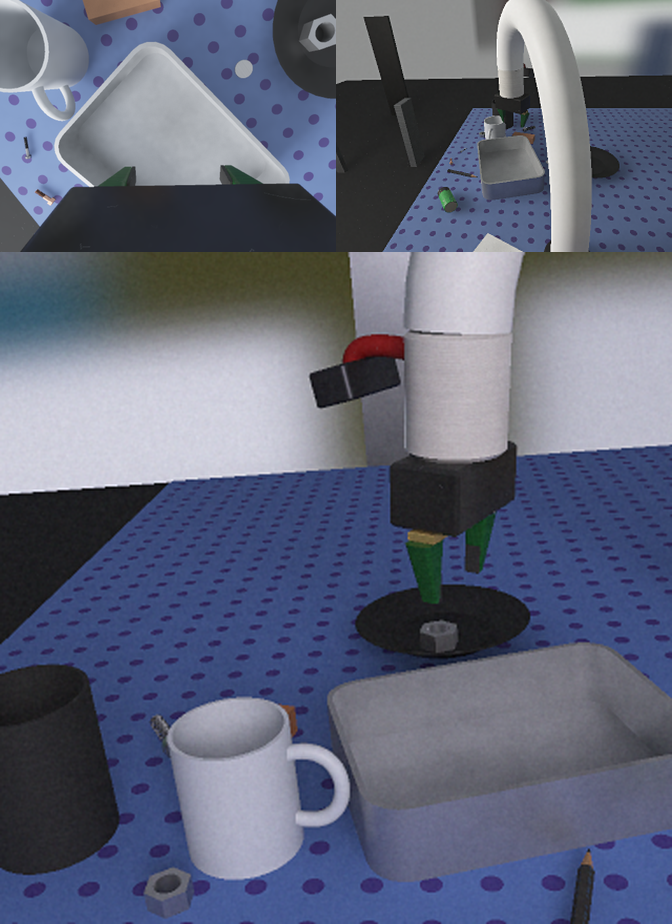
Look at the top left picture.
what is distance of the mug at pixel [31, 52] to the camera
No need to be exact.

0.25m

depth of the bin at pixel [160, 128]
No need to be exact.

0.27m

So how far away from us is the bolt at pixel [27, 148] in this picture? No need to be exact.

0.27m

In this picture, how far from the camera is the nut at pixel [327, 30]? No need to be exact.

0.23m

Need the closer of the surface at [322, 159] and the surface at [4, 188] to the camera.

the surface at [322, 159]

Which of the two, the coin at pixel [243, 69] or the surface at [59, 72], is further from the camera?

the coin at pixel [243, 69]

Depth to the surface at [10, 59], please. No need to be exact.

0.22m

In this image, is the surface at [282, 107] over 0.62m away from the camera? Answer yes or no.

no

